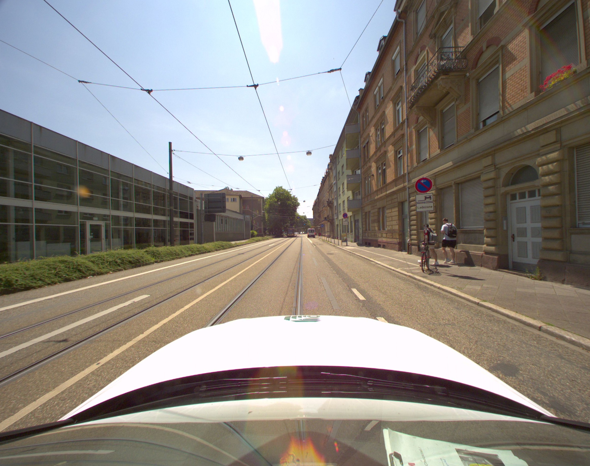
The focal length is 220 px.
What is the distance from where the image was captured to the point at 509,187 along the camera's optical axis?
708 cm

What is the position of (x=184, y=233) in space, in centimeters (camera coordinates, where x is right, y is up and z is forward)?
(-1368, -22, 2630)

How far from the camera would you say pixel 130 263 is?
10.7 m

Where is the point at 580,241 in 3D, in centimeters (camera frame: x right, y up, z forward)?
(676, -24, 530)

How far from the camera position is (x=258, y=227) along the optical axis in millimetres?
78144

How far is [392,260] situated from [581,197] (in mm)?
6490

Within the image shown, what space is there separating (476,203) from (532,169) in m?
2.36

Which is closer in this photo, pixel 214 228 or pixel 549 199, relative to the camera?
pixel 549 199

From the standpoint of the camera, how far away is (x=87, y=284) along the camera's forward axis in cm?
701

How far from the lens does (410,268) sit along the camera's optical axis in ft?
28.7

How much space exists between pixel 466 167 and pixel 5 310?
1407 centimetres

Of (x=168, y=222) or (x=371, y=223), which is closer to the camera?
(x=371, y=223)

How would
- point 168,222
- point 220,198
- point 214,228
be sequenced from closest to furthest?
1. point 168,222
2. point 220,198
3. point 214,228

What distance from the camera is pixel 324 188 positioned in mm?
61428

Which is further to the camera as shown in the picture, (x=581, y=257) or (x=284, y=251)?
(x=284, y=251)

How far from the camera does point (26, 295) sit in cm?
586

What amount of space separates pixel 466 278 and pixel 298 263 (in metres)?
6.63

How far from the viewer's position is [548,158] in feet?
19.0

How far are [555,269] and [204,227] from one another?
31543mm

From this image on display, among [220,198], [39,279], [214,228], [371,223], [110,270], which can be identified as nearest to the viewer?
[39,279]

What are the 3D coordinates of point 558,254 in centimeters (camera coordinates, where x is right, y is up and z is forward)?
(662, -56, 564)

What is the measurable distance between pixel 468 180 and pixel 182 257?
16.4 meters

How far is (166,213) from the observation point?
27050mm
